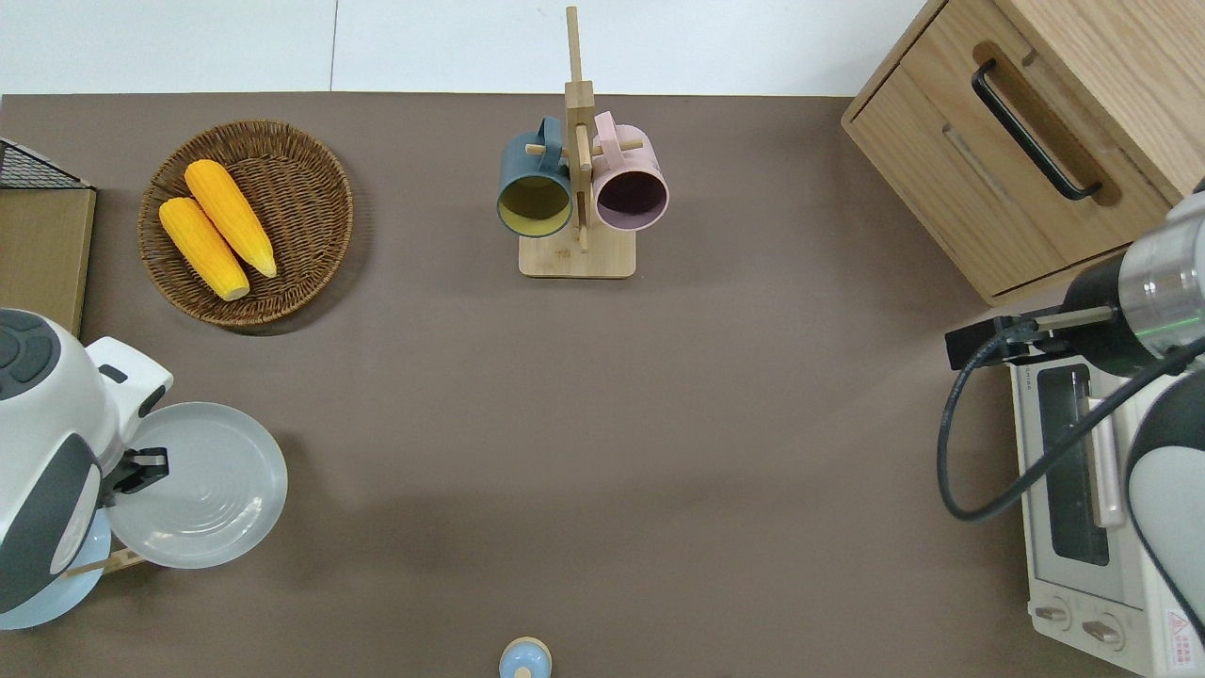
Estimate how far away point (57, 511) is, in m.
0.39
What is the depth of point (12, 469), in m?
0.38
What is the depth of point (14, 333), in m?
0.39
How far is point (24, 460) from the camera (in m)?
0.38
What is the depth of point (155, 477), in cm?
62.2
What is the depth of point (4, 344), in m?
0.38
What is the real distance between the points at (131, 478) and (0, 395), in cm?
31.0
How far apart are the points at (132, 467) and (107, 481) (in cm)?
4.2
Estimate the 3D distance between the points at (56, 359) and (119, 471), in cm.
21.1
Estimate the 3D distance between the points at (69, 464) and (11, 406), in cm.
5.3
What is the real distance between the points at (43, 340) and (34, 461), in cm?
7.2
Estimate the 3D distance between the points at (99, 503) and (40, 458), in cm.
30.7
